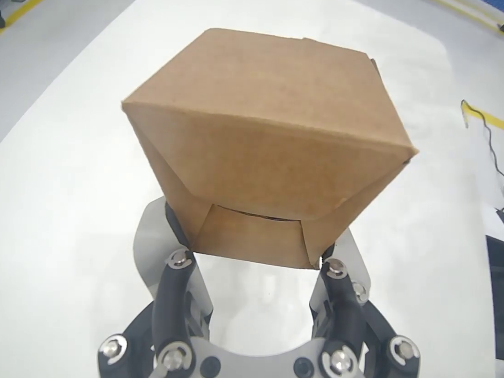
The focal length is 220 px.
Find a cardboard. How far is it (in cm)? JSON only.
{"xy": [269, 141], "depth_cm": 5.8}
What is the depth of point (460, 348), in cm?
21.5
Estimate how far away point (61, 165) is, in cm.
21.5
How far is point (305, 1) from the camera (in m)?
0.402
